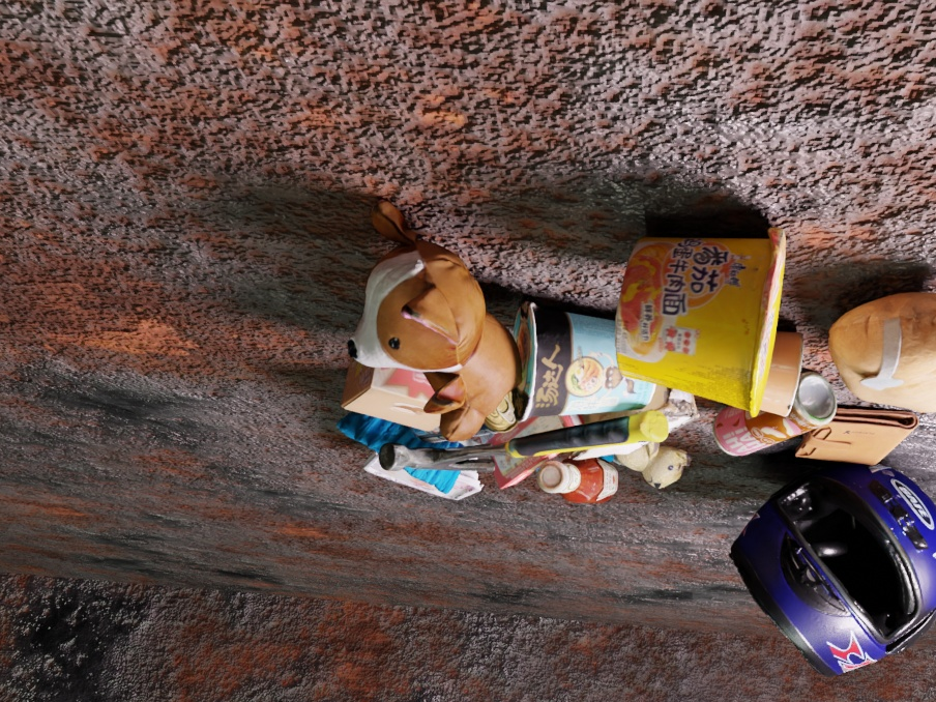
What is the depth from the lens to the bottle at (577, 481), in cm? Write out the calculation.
Edges: (536, 481), (618, 481)
Real size across the view ≈ 9.6 cm
Size in pixels = 618 - 536 = 82 px
Focal length ≈ 950 px
Distance = focal length * real size / size in pixels = 950 * 9.6 / 82 = 111.2 cm
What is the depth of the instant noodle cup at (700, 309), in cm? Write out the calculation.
Edges: (752, 238), (752, 416)
Real size across the view ≈ 13.5 cm
Size in pixels = 416 - 238 = 178 px
Distance = focal length * real size / size in pixels = 950 * 13.5 / 178 = 72.1 cm
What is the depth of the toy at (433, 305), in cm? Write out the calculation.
Edges: (382, 200), (466, 440)
Real size across the view ≈ 20.6 cm
Size in pixels = sqrt((466 - 382)^2 + (440 - 200)^2) = 254 px
Distance = focal length * real size / size in pixels = 950 * 20.6 / 254 = 77.0 cm
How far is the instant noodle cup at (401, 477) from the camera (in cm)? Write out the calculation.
Edges: (364, 469), (482, 488)
Real size across the view ≈ 15.5 cm
Size in pixels = sqrt((482 - 364)^2 + (488 - 469)^2) = 120 px
Distance = focal length * real size / size in pixels = 950 * 15.5 / 120 = 122.7 cm
